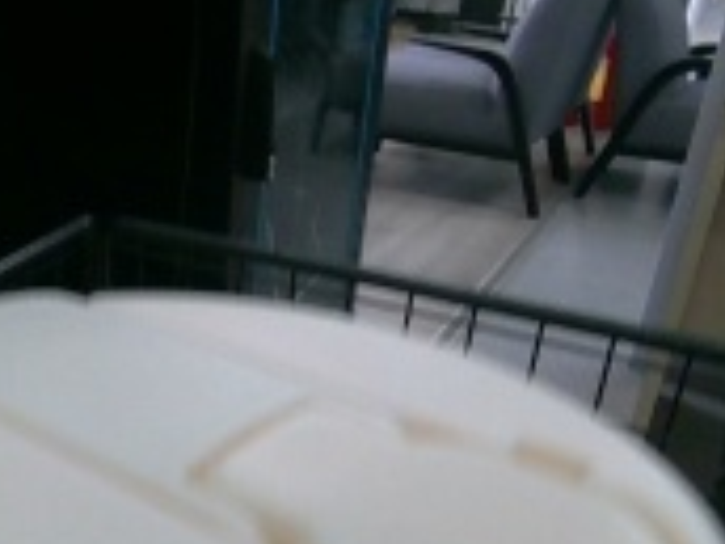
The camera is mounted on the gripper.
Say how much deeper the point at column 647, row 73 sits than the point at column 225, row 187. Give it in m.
2.08 meters
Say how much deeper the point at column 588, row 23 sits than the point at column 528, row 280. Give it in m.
0.76 meters
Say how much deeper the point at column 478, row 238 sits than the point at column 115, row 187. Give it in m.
1.59 meters
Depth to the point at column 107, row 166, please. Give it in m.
1.30 meters
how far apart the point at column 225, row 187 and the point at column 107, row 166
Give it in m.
0.17 meters
